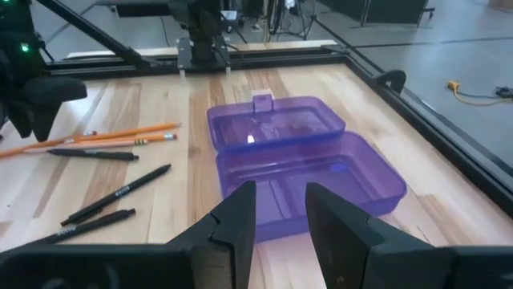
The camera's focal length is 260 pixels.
**Question:** What planar move lines the claw up with the black pen at pixel (x=91, y=209), no forward motion?
**Answer:** left: 21.7 cm and down: 12.9 cm

**Question:** How far away along the pointing direction is the purple case at pixel (x=285, y=147) from the gripper fingertips?
**Answer:** roughly 27.0 cm

**Question:** Work out how far left or right the purple case at pixel (x=285, y=147) is from the claw.
**Answer:** right: 3.0 cm

